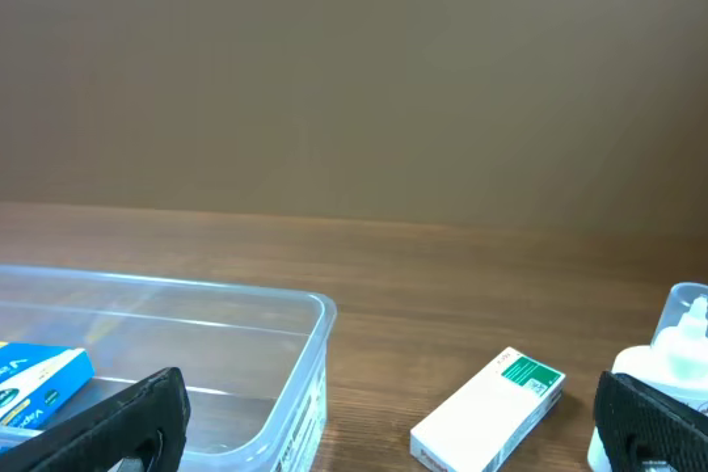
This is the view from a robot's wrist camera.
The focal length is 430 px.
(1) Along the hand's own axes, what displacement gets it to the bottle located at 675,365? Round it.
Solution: Right by 6 inches, down by 3 inches, forward by 4 inches.
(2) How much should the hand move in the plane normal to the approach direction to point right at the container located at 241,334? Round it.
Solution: Left by 5 inches, down by 5 inches.
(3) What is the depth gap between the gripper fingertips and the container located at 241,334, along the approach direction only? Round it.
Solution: Roughly 7 inches.
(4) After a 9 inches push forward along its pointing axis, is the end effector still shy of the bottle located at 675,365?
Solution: No.
